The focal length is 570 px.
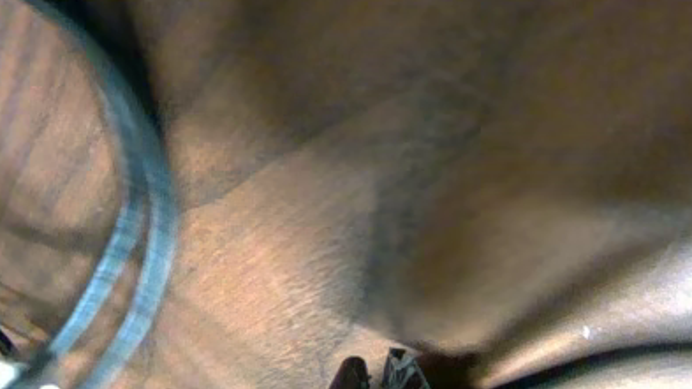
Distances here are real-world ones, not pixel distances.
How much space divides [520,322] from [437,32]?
0.045 metres

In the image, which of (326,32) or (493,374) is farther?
(493,374)

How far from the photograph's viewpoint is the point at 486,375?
94 mm

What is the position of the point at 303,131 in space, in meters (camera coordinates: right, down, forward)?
(-0.006, -0.008, 0.077)

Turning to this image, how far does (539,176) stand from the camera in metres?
0.066

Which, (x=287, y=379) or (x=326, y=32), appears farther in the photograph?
(x=287, y=379)

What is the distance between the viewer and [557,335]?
8.1 cm

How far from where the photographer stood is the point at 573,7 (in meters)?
0.053

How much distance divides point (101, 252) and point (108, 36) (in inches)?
2.34

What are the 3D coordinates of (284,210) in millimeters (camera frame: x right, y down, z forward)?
(-9, 2, 89)

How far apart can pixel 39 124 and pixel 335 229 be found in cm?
5.9

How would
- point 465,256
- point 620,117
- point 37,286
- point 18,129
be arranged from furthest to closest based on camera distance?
point 37,286 → point 18,129 → point 465,256 → point 620,117

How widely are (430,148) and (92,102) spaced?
0.187 feet

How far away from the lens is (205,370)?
0.468 feet

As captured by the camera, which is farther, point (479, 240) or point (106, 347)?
point (106, 347)

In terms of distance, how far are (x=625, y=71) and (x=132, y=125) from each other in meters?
0.072

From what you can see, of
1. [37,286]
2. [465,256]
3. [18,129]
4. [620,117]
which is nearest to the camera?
[620,117]

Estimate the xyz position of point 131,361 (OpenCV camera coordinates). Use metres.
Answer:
(-0.060, 0.047, 0.161)

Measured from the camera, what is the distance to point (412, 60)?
63 millimetres

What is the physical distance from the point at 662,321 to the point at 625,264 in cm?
1.1

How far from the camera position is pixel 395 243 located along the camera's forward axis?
83 millimetres

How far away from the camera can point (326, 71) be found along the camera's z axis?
6.9 cm

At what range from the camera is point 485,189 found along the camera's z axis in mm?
70
